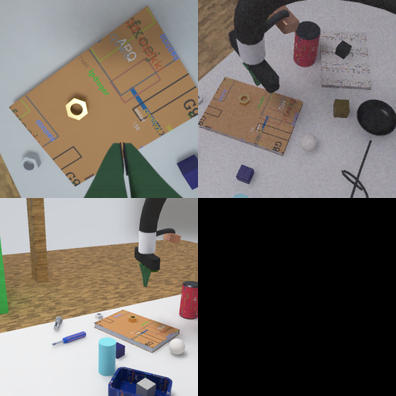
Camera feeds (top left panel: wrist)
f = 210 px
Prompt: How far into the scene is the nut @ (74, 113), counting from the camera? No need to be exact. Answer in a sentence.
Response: The z-distance from the camera to the nut @ (74, 113) is 27 centimetres.

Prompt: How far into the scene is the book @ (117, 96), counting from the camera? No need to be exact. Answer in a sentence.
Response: The z-distance from the camera to the book @ (117, 96) is 27 centimetres.

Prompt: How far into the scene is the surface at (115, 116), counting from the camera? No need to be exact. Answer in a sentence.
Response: The z-distance from the camera to the surface at (115, 116) is 28 centimetres.

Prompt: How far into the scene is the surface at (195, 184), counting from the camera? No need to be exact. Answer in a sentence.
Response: The z-distance from the camera to the surface at (195, 184) is 28 centimetres.

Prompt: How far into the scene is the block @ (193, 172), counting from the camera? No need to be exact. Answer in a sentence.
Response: The z-distance from the camera to the block @ (193, 172) is 28 centimetres.

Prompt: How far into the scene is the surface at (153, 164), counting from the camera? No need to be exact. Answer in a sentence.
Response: The z-distance from the camera to the surface at (153, 164) is 31 centimetres.

